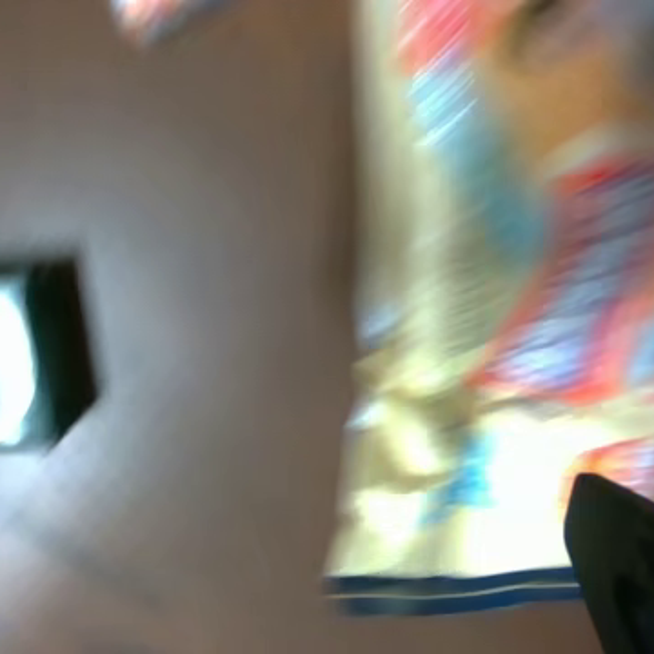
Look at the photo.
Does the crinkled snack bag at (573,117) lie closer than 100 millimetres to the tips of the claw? No.
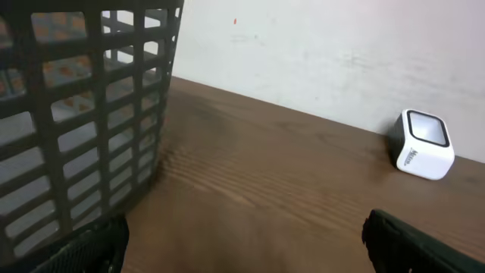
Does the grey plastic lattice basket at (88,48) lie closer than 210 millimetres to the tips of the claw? Yes.
